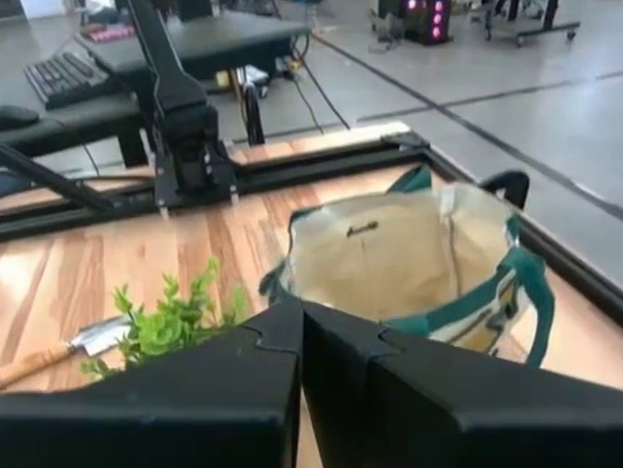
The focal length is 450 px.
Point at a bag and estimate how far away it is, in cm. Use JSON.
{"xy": [408, 257], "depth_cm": 41.3}
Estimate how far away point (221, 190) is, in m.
0.669
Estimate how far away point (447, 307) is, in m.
0.263
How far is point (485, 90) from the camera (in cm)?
336.3
